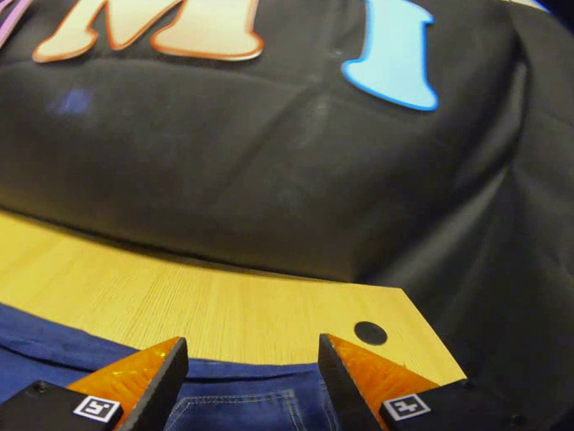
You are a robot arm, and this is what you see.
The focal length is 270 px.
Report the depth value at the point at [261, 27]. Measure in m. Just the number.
0.252
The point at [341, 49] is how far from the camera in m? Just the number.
0.284
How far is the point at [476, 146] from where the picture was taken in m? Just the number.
0.411
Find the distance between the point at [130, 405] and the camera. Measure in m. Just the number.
0.059
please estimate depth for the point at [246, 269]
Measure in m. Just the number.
0.424
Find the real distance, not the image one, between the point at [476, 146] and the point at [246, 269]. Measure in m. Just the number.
0.517
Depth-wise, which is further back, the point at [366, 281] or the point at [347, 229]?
point at [366, 281]
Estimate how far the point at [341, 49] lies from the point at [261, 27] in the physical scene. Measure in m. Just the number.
0.108
